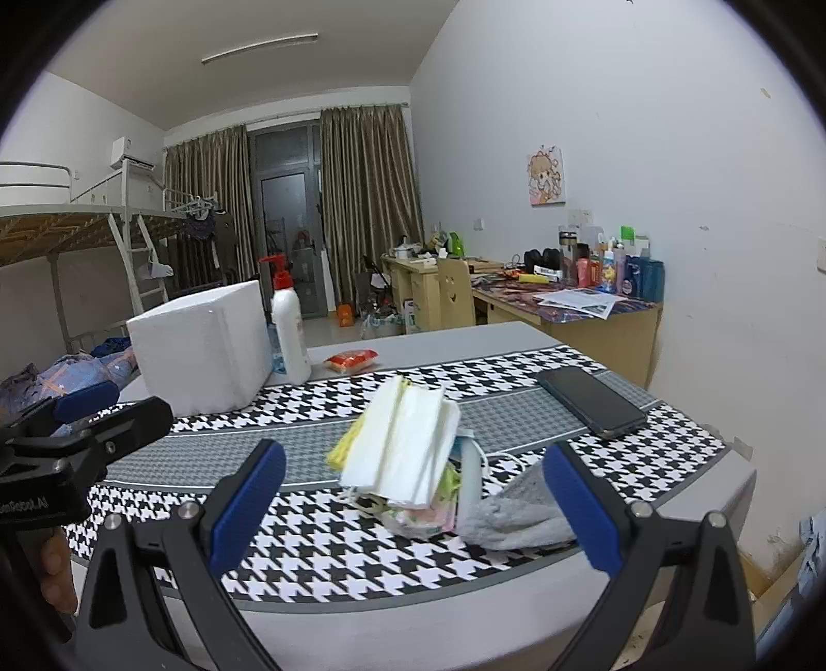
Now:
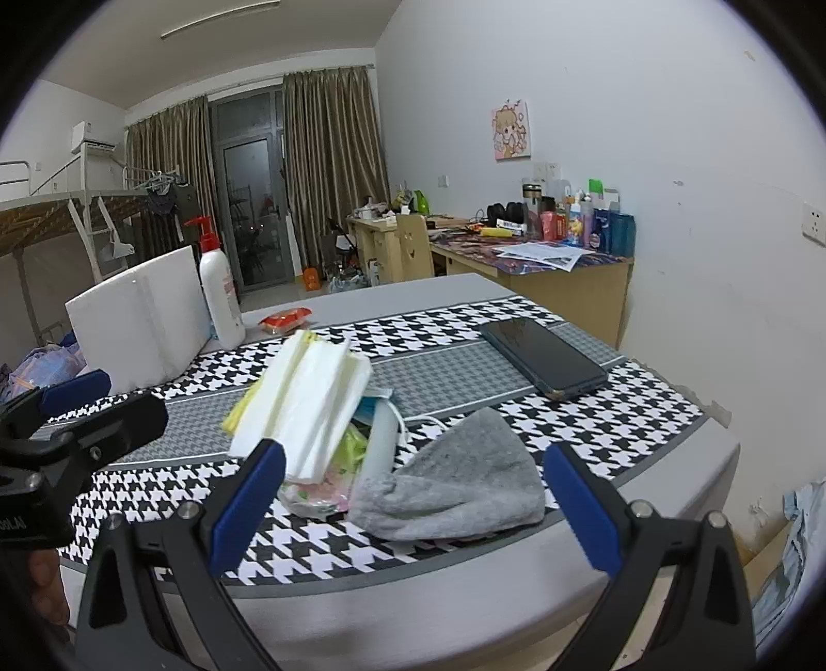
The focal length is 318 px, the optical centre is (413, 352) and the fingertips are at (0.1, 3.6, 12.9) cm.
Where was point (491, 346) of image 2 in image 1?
[547, 392]
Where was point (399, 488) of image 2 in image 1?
[502, 508]
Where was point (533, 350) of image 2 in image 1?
[583, 395]
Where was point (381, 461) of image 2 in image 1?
[473, 490]
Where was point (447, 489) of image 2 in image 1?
[537, 508]
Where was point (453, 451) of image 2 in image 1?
[539, 479]
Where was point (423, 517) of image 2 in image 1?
[519, 530]
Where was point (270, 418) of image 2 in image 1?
[382, 453]
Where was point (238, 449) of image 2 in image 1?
[350, 480]
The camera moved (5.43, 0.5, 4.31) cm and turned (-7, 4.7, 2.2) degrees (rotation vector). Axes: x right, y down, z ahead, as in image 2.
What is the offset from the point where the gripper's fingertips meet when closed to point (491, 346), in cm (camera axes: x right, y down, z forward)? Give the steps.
Same point in image 1: (547, 392)
Lens distortion: too large to triangulate
Depth by eye ≈ 36.7 cm
Right of the camera ≈ 9.2 cm
Down from the camera ≈ -0.7 cm
Offset = (right, down, depth) − fingertips = (9.2, -0.7, 36.7) − (0.1, 3.6, 12.9) = (9.1, -4.3, 23.8) cm
Is that point where the fingertips would close? no
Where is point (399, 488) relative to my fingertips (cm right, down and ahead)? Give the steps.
Same point in image 1: (502, 508)
Lens distortion: too large to triangulate
Depth by eye ≈ 15.9 cm
Right of the camera ≈ -0.8 cm
Down from the camera ≈ 7.3 cm
Offset = (right, down, depth) − fingertips = (-0.8, 7.3, 15.9) − (0.1, 3.6, 12.9) = (-0.9, 3.7, 3.0) cm
Is that point where the fingertips would close? no
